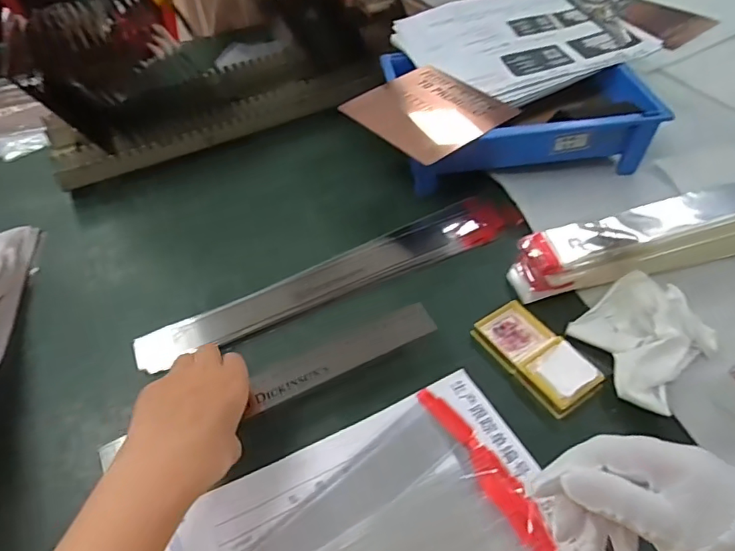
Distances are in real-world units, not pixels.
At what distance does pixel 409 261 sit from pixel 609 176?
0.967 ft

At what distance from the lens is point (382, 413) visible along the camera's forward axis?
45.0 cm

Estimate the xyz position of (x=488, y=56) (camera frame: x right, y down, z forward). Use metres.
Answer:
(0.158, -0.288, 0.675)

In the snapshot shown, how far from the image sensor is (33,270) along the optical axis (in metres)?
0.560

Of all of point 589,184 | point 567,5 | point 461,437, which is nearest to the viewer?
point 461,437

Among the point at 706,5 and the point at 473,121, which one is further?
the point at 706,5

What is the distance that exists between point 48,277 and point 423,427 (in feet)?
1.428

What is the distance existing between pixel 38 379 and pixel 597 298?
53.8cm

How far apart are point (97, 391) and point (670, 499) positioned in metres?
0.440

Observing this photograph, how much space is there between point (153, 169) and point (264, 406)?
1.337ft

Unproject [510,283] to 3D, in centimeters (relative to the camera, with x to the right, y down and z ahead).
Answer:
(14.6, 0.8, 53.6)

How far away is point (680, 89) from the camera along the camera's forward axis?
740 mm

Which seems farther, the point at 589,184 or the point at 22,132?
the point at 22,132

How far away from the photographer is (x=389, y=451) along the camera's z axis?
0.422 m

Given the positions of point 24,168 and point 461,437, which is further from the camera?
point 24,168

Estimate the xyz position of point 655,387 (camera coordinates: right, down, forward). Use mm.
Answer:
(239, 92, 443)

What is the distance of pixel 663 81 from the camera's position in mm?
761

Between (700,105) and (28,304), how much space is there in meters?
0.876

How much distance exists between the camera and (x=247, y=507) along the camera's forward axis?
399 mm

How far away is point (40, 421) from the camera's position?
440 mm

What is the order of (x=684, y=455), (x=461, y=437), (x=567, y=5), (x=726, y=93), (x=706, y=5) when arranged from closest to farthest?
(x=684, y=455) < (x=461, y=437) < (x=567, y=5) < (x=726, y=93) < (x=706, y=5)

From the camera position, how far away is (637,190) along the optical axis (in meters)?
0.629

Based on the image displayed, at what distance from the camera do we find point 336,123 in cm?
68.5
